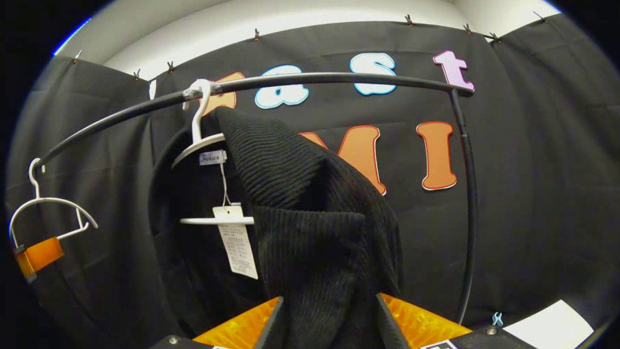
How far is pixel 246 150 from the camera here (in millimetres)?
161

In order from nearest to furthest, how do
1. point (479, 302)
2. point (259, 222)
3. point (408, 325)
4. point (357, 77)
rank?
1. point (408, 325)
2. point (259, 222)
3. point (357, 77)
4. point (479, 302)

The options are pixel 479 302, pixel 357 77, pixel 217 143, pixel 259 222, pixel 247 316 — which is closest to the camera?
pixel 247 316

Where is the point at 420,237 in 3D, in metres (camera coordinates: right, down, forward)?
(0.474, 0.301, 0.810)

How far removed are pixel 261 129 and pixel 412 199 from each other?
815 millimetres

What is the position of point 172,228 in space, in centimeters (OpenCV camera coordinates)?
(-21.2, 8.5, 27.3)

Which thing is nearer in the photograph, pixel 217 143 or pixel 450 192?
pixel 217 143

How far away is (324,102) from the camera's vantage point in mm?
932

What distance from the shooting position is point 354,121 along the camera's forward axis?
897mm

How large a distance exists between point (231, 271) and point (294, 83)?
0.32 metres

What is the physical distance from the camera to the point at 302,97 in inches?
37.40

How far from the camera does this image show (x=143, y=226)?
819 millimetres

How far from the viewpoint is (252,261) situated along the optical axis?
0.838 feet

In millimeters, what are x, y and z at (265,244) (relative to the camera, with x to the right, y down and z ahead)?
(-30, 52, 135)

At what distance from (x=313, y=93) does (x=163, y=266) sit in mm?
935

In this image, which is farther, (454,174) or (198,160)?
(454,174)

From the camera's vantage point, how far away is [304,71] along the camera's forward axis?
0.97 m

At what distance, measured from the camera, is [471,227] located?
32.4 cm

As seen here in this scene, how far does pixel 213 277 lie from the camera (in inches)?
11.10

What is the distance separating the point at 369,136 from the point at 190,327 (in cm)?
91.7

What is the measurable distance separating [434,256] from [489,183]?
1.594ft

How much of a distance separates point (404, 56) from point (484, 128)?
57.9cm

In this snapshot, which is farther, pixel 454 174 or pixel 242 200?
pixel 454 174
